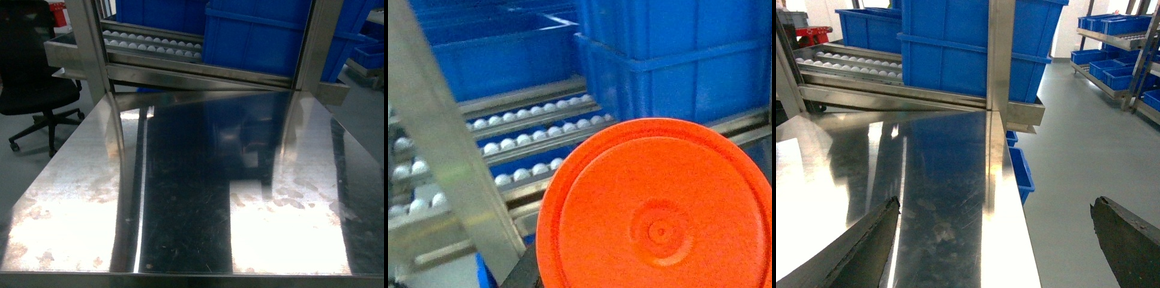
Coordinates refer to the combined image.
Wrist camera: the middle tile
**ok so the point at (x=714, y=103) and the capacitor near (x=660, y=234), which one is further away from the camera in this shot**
The point at (x=714, y=103)

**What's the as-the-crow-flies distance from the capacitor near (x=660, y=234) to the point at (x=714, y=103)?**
0.73 m

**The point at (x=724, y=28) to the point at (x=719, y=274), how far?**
0.70 m

